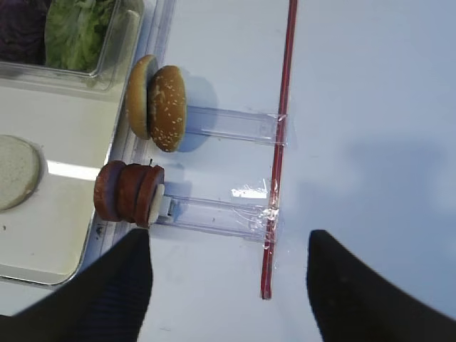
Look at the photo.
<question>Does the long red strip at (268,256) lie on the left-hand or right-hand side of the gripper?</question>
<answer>Right</answer>
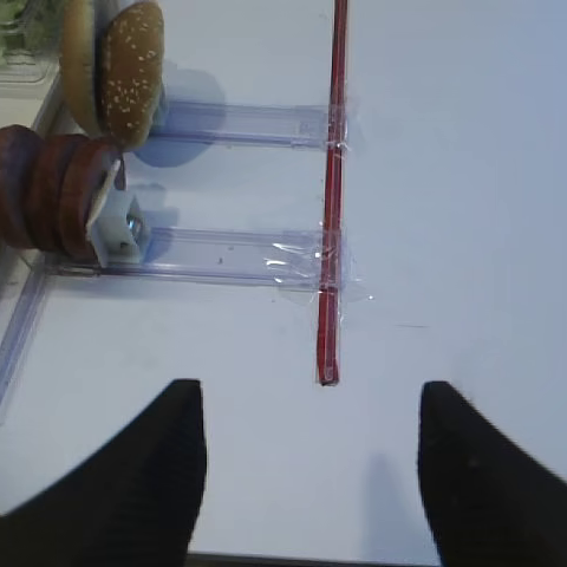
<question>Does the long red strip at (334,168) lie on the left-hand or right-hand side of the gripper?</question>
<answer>Right</answer>
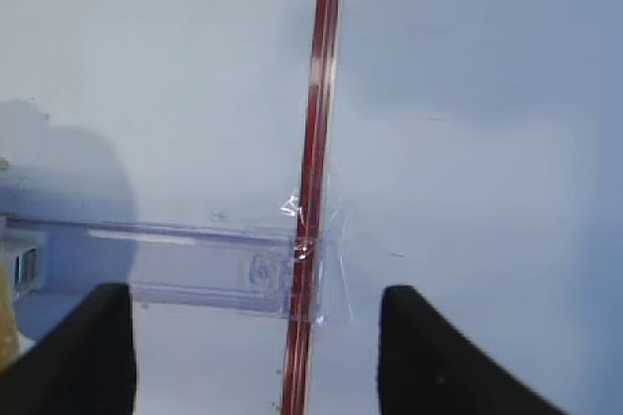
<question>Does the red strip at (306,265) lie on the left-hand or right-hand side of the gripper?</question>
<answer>Right</answer>
